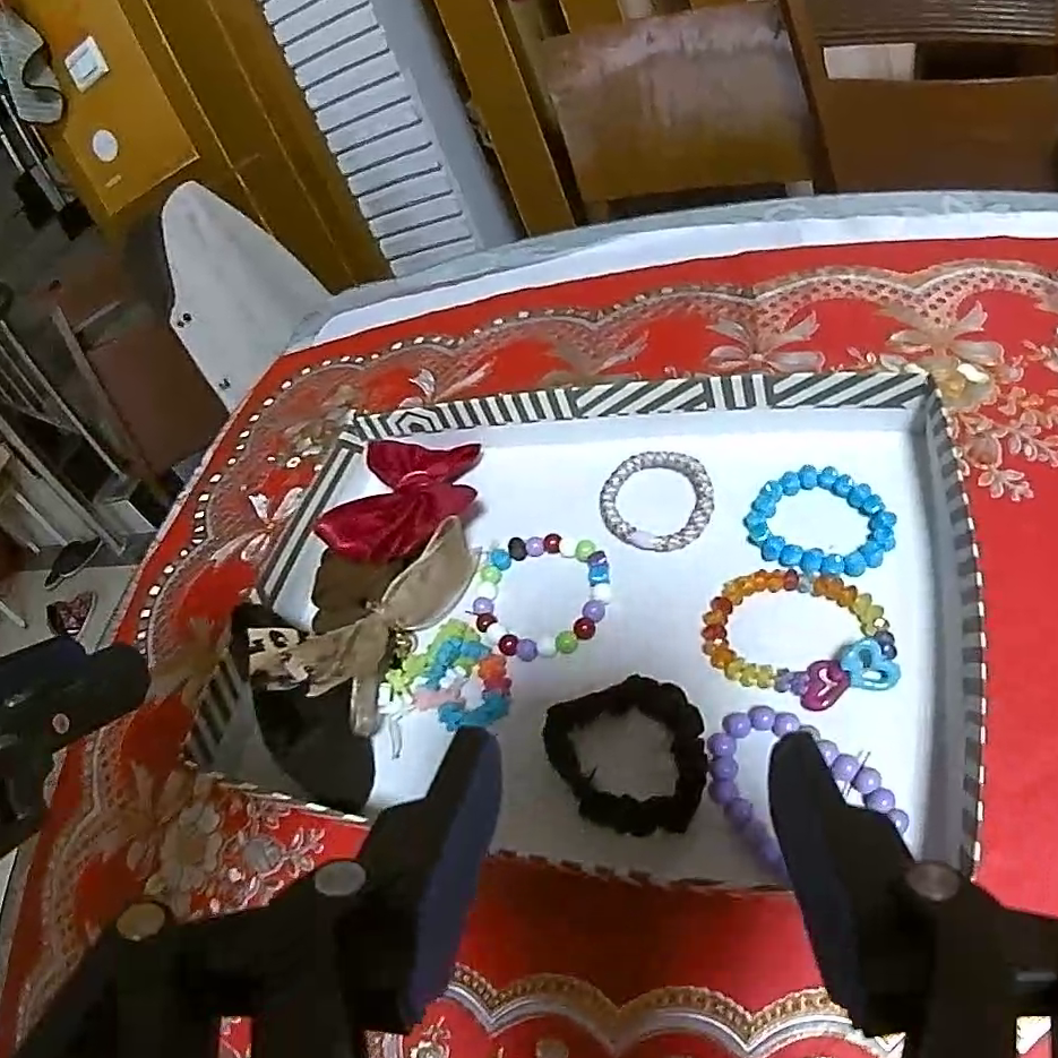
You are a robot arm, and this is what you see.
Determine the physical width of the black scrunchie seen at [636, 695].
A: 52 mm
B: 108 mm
A

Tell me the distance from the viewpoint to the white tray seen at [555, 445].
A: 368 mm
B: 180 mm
A

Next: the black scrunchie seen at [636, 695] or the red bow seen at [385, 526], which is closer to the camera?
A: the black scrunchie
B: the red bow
A

